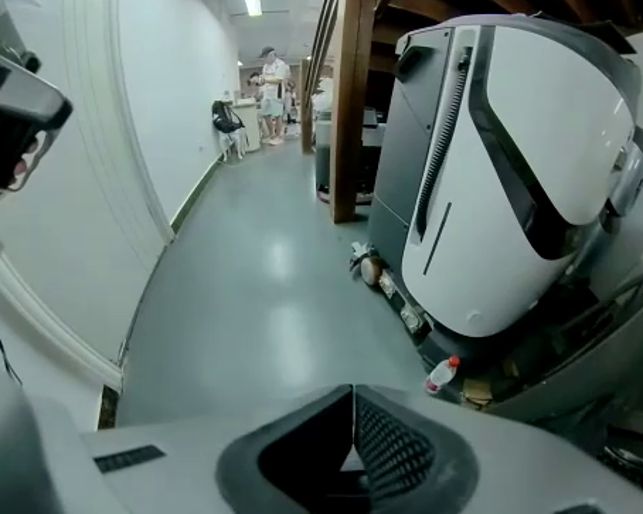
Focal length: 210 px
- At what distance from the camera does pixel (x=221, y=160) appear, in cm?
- 281 centimeters
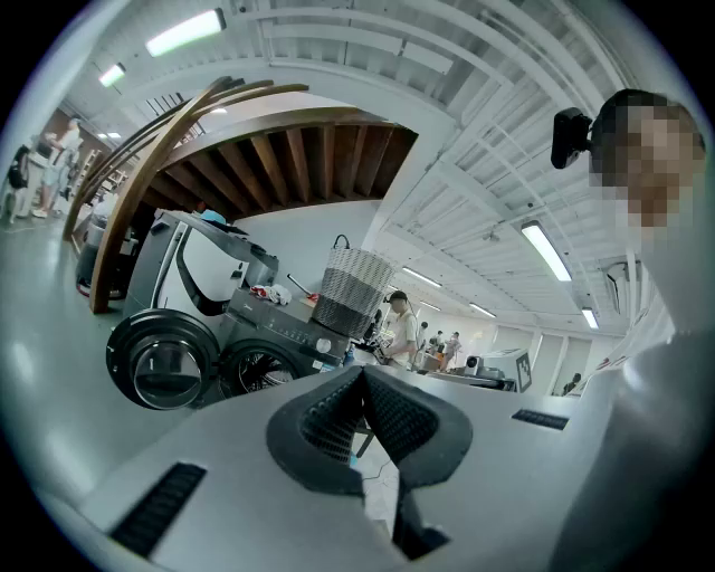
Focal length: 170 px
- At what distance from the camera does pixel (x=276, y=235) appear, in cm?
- 202 centimeters
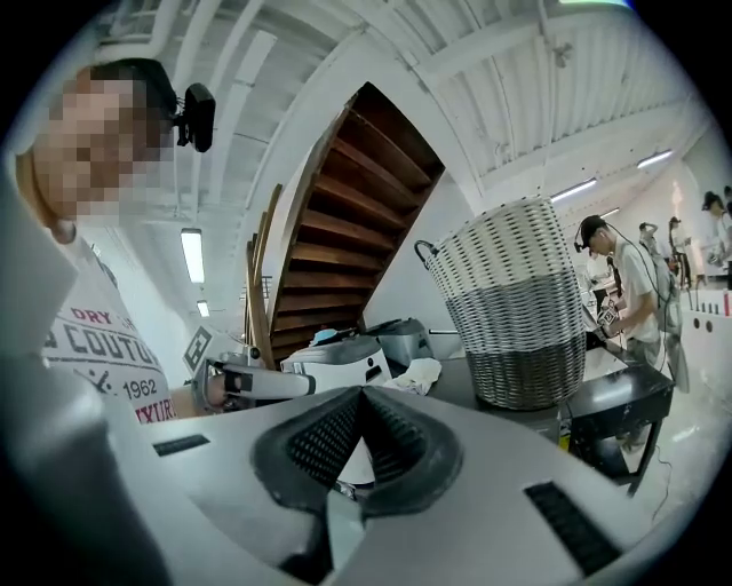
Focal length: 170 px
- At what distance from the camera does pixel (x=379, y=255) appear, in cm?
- 205 centimeters
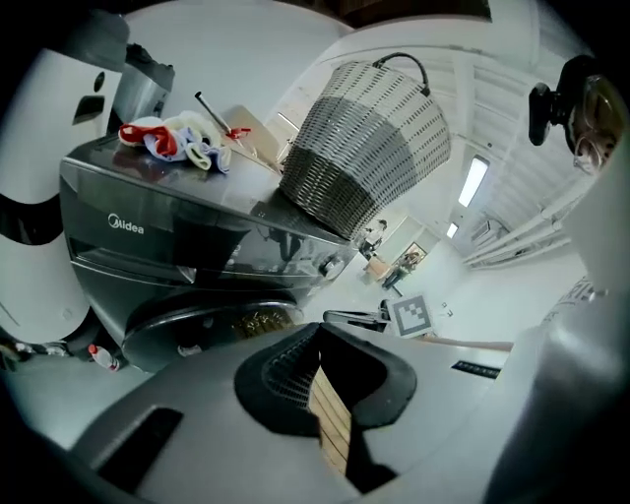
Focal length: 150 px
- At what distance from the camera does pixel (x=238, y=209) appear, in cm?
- 17 centimeters
